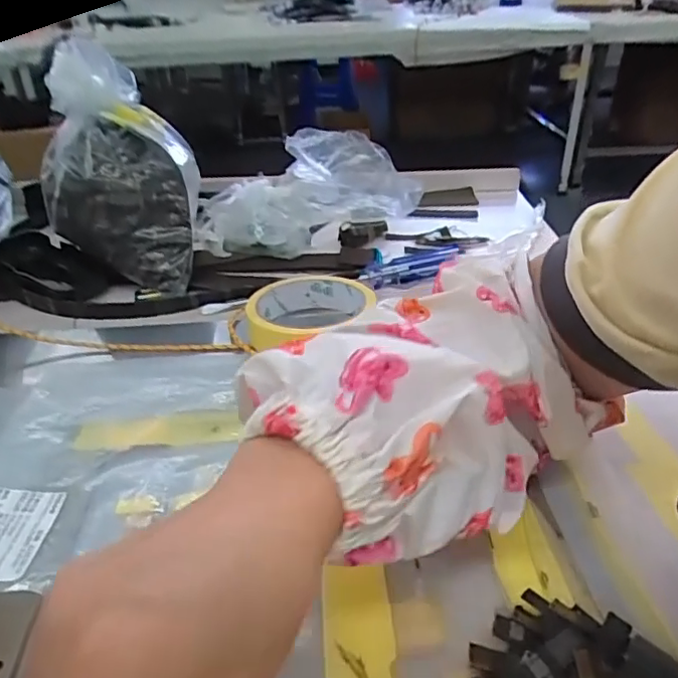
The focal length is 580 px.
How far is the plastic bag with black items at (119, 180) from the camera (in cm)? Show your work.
Edge pixels: (71, 36), (182, 294)
Real size ≈ 23.7 cm
Apparent size = sqrt((182 - 71)^2 + (294 - 36)^2) = 281 px
Depth = focal length * real size / apparent size = 580 * 23.7 / 281 = 48.9 cm
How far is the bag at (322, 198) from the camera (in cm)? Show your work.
Edge pixels: (197, 231), (391, 159)
Real size ≈ 20.4 cm
Apparent size = sqrt((391 - 197)^2 + (231 - 159)^2) = 207 px
Depth = focal length * real size / apparent size = 580 * 20.4 / 207 = 57.2 cm
